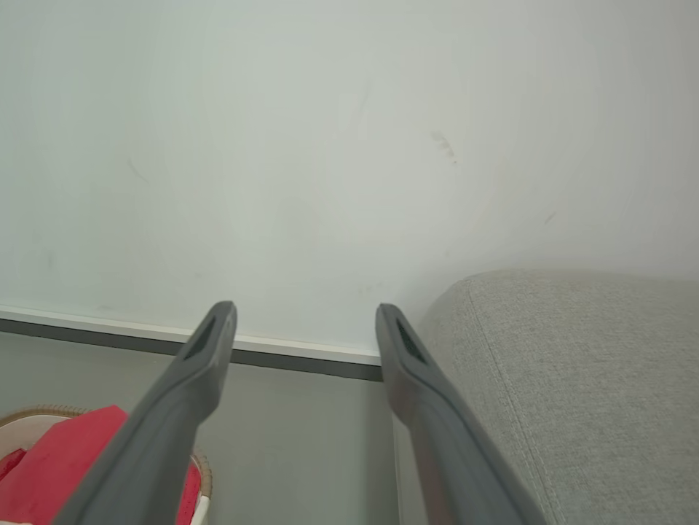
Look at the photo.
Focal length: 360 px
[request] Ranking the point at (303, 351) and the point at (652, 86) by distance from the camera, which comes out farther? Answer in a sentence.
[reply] My answer is the point at (303, 351).
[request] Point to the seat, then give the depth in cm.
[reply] (611, 380), 25.0 centimeters
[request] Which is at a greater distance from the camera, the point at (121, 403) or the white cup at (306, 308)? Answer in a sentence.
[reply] I can't find the white cup in this picture.
